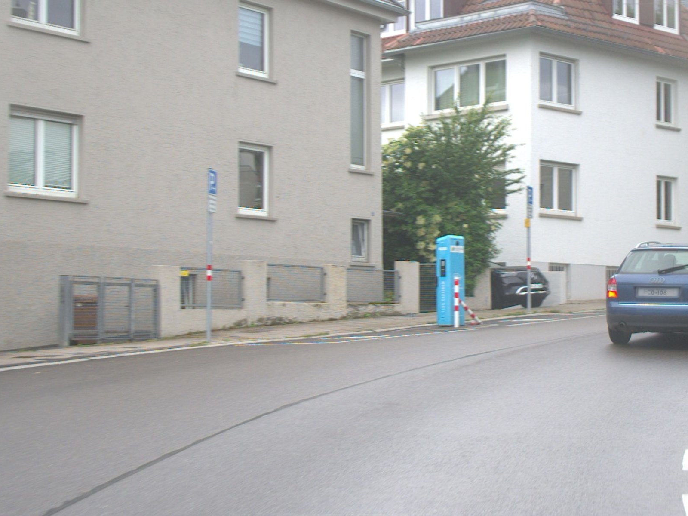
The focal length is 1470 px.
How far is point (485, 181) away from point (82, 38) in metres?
12.2

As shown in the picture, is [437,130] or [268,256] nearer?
[268,256]

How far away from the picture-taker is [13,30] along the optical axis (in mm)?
25990

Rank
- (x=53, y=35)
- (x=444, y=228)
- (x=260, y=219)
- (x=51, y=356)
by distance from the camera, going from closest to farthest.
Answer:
(x=51, y=356)
(x=53, y=35)
(x=260, y=219)
(x=444, y=228)

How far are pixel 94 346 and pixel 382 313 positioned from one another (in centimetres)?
1012

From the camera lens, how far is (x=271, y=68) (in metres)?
32.2

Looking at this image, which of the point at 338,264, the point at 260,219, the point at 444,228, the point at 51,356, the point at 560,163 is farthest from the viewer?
the point at 560,163

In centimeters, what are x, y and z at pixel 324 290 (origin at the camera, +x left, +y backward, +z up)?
(42, -3299, -72)

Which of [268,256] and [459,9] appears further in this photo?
[459,9]

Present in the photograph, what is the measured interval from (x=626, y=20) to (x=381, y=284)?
13711 millimetres

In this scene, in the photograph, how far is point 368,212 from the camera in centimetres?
3445

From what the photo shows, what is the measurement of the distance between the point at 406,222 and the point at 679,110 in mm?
12124

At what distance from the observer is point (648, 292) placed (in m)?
19.4

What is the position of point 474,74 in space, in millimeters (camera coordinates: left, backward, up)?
(-3778, -42616, 5274)

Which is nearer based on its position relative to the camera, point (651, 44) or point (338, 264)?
point (338, 264)

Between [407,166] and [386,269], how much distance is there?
14.3ft

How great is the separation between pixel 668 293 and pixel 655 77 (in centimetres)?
2601

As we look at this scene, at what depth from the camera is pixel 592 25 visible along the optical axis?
4172cm

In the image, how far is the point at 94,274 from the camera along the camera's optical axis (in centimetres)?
2734

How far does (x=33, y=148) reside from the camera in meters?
26.6

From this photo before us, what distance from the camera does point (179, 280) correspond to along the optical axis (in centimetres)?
2760

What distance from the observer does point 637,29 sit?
1709 inches

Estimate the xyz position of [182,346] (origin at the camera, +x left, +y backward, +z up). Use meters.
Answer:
(2.64, -24.02, -1.44)
